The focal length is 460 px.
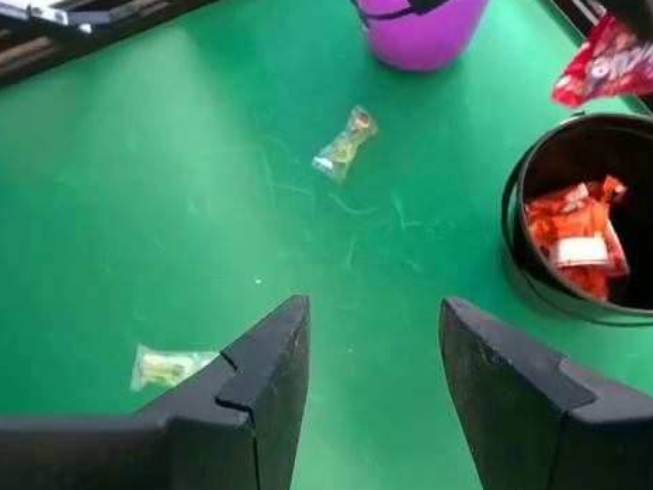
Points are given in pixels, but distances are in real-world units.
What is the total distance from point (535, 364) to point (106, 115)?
1.767ft

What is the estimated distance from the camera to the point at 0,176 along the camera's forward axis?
493mm

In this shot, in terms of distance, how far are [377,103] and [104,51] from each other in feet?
1.078

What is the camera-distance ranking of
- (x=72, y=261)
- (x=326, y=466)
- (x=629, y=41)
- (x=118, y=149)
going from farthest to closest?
(x=118, y=149) → (x=72, y=261) → (x=326, y=466) → (x=629, y=41)

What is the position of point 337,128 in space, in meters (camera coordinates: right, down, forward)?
(0.012, -0.120, 0.470)

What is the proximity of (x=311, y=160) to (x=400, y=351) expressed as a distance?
0.205 metres

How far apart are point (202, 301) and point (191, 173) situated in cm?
13.5

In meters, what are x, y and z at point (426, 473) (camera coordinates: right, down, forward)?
(0.079, 0.180, 0.355)

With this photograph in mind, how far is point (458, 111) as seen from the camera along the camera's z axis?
46.3cm

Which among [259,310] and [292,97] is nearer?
[259,310]

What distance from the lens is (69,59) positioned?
0.539m

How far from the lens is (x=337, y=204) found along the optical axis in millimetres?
441

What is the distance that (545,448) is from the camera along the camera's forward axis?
0.205 ft

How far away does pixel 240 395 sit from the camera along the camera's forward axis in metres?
0.063

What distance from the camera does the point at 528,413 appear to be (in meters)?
0.067

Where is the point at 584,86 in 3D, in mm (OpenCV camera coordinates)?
(142, -87, 244)

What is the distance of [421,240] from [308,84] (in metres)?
0.213

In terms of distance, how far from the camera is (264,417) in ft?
0.211

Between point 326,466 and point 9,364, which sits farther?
point 9,364

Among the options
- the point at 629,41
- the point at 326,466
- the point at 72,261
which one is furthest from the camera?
the point at 72,261

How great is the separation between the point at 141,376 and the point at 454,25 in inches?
16.22

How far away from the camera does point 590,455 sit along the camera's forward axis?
0.174 feet

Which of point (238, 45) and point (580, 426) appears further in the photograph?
point (238, 45)
